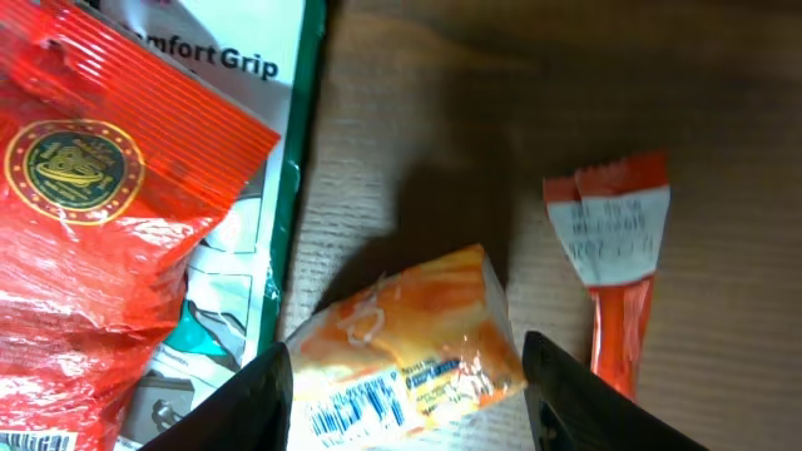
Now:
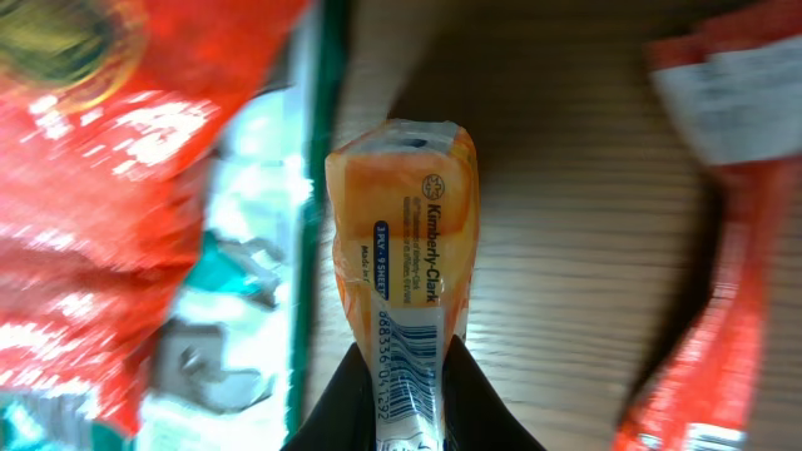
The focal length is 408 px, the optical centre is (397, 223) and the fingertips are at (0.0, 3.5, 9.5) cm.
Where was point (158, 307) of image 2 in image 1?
[140, 363]
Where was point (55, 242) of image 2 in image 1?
[61, 309]
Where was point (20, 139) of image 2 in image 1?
[44, 240]
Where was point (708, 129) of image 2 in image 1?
[578, 255]
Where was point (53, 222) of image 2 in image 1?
[61, 296]
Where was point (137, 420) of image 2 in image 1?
out of view
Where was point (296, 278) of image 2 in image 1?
[258, 345]
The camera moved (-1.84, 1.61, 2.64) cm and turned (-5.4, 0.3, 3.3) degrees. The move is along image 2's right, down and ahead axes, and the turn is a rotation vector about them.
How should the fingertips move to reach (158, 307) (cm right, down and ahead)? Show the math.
Same point in image 1: (140, 363)
Lens distortion: small
Without the rotation = (140, 363) rotated by (5.4, -0.3, -3.3) degrees = (152, 336)
Parallax in y = 336 - 307 = 29 px
Pixels from centre = 336 - 223 = 113 px
Depth = (focal length * move down - pixels from centre * move ahead) / parallax = (408 * 1.61 - 113 * 2.64) / 29 = (656.88 - 298.32) / 29 = 358.56 / 29 = 12.4 cm
Right of the camera = (x - centre x) * depth / focal length = (158 - 397) * 12.4 / 408 = -7.3 cm
Down from the camera = (y - centre y) * depth / focal length = (307 - 223) * 12.4 / 408 = 2.6 cm
From the fingertips = (right, down, depth) - fingertips = (-7.3, 2.6, 12.4) - (0.0, 3.5, 9.5) = (-7.3, -0.9, 2.9) cm
Between the fingers? no
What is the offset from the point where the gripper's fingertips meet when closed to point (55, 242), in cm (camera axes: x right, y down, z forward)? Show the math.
Same point in image 1: (61, 309)
Lens distortion: small
Without the rotation = (61, 309) rotated by (5.4, -0.3, -3.3) degrees = (68, 289)
Parallax in y = 289 - 242 = 47 px
Pixels from centre = 289 - 223 = 66 px
Depth = (focal length * move down - pixels from centre * move ahead) / parallax = (408 * 1.61 - 66 * 2.64) / 47 = (656.88 - 174.24) / 47 = 482.64 / 47 = 10.3 cm
Right of the camera = (x - centre x) * depth / focal length = (55 - 397) * 10.3 / 408 = -8.6 cm
Down from the camera = (y - centre y) * depth / focal length = (242 - 223) * 10.3 / 408 = 0.5 cm
From the fingertips = (right, down, depth) - fingertips = (-8.6, 0.5, 10.3) - (0.0, 3.5, 9.5) = (-8.6, -3.0, 0.8) cm
Between the fingers? no
